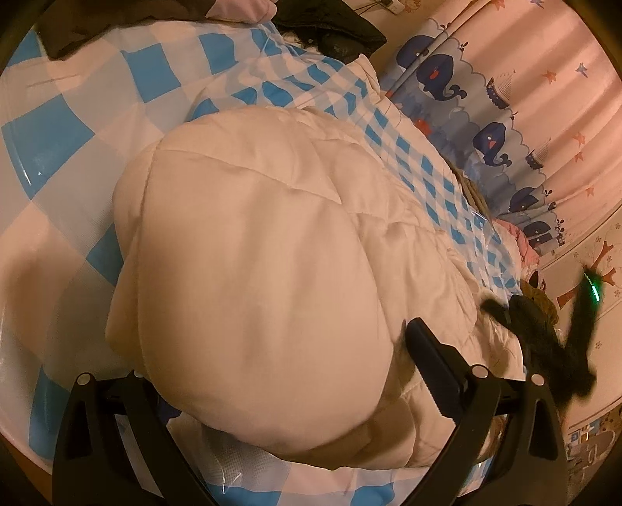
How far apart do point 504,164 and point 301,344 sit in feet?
4.29

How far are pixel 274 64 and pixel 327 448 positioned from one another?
502 mm

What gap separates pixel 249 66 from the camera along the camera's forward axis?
0.26m

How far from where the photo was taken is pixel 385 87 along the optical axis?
2.519 ft

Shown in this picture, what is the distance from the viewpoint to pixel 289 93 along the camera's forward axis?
31.9cm

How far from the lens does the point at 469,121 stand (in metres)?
0.79

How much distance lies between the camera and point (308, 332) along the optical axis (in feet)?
0.24

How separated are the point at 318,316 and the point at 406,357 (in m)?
0.06

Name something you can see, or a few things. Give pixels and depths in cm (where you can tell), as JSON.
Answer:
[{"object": "whale-print curtain", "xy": [485, 136], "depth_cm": 76.6}, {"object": "green light", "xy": [595, 292]}, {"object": "blue-and-white checked plastic cover", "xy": [58, 129]}, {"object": "black garment", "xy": [331, 30]}, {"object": "cream quilted puffer jacket", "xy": [264, 253]}]

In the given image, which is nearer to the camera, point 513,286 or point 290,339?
point 290,339

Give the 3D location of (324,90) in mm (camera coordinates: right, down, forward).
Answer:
(30, -331, 408)

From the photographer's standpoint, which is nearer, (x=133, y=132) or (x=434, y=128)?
(x=133, y=132)

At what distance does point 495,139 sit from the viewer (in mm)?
760

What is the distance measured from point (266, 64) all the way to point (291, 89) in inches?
2.90

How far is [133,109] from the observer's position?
3.89 inches

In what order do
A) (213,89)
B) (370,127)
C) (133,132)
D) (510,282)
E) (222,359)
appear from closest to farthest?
(222,359)
(133,132)
(213,89)
(370,127)
(510,282)

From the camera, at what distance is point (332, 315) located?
8.0 centimetres

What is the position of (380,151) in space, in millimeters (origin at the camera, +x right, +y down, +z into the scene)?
(160, -231, 492)
